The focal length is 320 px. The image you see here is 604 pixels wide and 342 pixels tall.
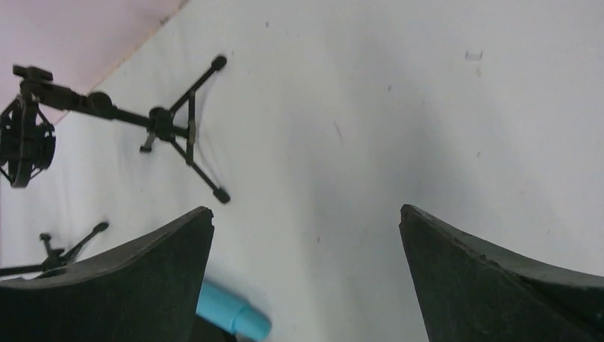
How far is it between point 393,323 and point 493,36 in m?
0.270

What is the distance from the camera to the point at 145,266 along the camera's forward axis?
0.087 metres

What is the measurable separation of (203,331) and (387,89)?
343 millimetres

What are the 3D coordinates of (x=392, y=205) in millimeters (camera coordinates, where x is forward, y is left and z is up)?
(303, -86, -33)

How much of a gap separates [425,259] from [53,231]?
74.6 cm

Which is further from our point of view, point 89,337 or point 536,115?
point 536,115

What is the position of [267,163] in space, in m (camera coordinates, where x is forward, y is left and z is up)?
(0.385, 0.041, 0.008)

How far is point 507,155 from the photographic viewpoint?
0.259 meters

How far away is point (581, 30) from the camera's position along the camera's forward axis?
0.246 metres

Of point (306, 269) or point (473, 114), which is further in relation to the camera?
point (306, 269)

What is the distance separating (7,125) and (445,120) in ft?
1.374

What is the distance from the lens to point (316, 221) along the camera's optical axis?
1.118ft

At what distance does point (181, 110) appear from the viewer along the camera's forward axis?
0.481m

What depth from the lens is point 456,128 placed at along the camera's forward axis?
28.2 cm

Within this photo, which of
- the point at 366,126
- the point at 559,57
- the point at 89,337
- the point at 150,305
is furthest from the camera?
the point at 366,126

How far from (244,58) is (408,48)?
0.215 metres

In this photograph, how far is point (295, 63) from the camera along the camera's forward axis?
0.384 m

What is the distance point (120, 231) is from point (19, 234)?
1.231 ft

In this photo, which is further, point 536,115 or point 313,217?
point 313,217

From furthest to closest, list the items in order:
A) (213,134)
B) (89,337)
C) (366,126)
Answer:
(213,134), (366,126), (89,337)

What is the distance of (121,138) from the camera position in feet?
1.814

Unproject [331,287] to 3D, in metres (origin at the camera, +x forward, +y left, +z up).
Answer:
(0.323, -0.029, -0.118)

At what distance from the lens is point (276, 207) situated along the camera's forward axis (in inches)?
14.54
